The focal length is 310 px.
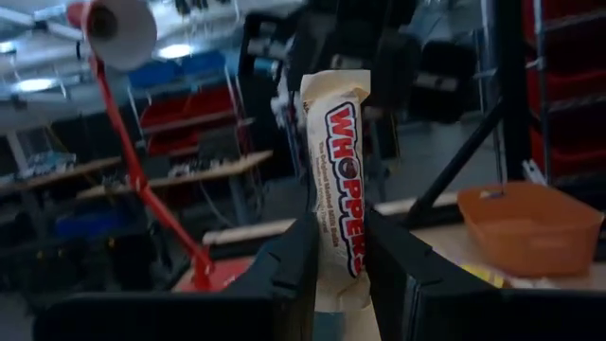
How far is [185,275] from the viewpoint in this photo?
0.643 meters

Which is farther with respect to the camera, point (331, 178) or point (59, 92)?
point (59, 92)

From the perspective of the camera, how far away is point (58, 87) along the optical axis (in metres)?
3.733

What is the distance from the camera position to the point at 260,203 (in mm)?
3620

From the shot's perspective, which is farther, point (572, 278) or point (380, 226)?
point (572, 278)

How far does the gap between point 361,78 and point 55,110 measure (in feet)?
15.913

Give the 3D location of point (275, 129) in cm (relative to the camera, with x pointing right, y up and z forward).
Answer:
(-34.5, 50.4, 354.2)

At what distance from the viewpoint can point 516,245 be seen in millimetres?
412

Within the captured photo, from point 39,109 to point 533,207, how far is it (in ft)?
16.293

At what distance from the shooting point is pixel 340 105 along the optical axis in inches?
3.87

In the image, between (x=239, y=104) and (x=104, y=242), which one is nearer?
(x=104, y=242)

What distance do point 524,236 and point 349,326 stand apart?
26.2 centimetres

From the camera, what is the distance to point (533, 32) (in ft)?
4.046

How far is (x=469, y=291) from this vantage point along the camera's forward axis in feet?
0.180

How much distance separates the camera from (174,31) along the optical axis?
4.019 metres

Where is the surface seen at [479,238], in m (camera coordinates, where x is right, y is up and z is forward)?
(0.270, -0.101, 0.471)

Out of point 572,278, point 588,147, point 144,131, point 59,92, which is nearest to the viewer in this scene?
point 572,278

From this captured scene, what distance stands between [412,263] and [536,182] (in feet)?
2.089

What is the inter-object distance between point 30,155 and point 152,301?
499.6cm

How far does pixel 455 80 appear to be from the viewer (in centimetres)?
23.8

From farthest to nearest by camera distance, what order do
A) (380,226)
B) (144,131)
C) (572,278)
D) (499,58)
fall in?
(144,131)
(499,58)
(572,278)
(380,226)

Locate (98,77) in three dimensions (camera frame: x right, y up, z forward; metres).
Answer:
(-0.381, 0.176, 0.558)

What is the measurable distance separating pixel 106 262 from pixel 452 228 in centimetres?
247.2
